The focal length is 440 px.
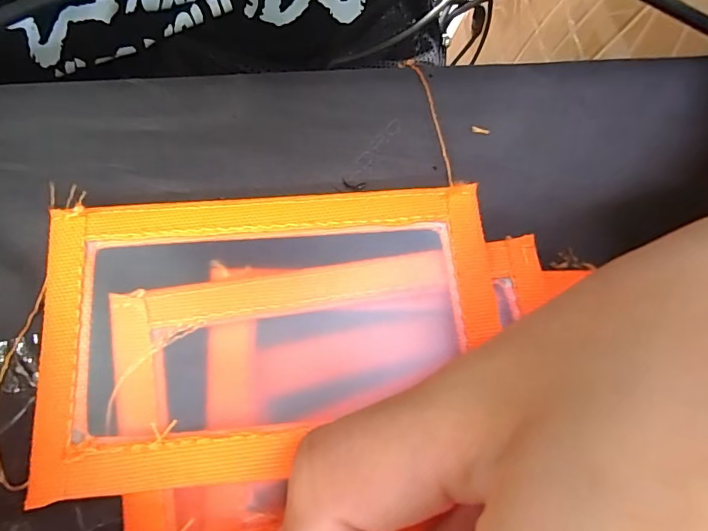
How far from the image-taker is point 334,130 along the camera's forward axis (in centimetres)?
13.3

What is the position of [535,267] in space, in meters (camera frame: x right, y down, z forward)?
(0.044, 0.000, 0.118)

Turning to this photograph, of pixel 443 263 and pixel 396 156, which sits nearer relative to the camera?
pixel 443 263

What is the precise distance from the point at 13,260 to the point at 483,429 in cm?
11.2

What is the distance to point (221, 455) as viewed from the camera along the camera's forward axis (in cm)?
9.0

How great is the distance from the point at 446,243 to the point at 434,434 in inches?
2.08

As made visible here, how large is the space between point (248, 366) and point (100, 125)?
8.1 centimetres

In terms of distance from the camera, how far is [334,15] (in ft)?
0.926

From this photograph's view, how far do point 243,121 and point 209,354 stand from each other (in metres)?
0.068

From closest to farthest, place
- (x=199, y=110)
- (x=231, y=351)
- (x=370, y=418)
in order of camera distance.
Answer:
(x=370, y=418) < (x=231, y=351) < (x=199, y=110)

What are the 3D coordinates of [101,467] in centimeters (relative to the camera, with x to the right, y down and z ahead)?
(-5.1, 4.1, 8.5)

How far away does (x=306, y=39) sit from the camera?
276mm

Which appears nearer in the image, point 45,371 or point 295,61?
point 45,371

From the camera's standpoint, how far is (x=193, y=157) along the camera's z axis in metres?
0.121

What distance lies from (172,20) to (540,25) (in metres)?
0.481

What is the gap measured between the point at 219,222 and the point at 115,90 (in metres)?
0.059

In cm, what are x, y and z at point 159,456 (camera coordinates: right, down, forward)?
(-4.0, 3.9, 8.7)

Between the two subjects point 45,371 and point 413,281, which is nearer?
point 45,371

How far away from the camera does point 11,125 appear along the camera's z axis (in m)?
0.112

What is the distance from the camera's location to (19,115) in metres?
0.114

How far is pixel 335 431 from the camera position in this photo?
78 millimetres

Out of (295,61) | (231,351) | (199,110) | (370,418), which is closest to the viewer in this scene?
(370,418)

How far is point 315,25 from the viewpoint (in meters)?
0.278
